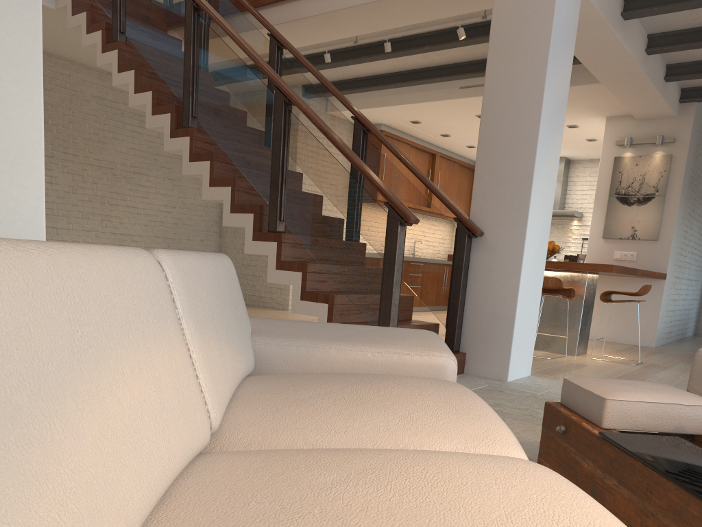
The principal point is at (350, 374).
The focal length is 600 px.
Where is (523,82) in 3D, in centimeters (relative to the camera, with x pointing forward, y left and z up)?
(403, -116, 197)

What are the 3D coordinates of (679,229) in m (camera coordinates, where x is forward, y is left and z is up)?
(7.45, -4.09, 1.81)

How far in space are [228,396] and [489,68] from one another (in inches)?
147

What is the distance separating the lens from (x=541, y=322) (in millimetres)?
6226

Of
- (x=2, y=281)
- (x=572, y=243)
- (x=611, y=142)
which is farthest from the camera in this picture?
(x=572, y=243)

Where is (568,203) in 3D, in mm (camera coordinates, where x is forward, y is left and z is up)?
(10590, -3857, 3037)

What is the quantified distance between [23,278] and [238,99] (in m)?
4.23

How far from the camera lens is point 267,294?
348 inches

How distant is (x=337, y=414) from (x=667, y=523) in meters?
0.84

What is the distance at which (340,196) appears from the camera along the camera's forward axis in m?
3.87

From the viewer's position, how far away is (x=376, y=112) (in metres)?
8.29

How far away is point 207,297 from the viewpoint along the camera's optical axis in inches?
55.8

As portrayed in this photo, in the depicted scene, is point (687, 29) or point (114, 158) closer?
point (687, 29)

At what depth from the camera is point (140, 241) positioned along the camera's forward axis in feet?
27.1

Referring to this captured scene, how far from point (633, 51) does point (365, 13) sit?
2.40 meters

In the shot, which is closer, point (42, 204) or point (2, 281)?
point (2, 281)

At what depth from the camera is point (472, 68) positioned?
6.66m

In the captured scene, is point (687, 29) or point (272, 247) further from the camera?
point (687, 29)

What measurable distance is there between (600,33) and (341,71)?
3385mm

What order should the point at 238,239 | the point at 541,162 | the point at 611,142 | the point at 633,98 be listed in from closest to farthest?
the point at 541,162 → the point at 633,98 → the point at 611,142 → the point at 238,239

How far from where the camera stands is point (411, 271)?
4635mm

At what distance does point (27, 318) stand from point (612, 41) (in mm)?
5793

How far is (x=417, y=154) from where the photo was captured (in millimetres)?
9837
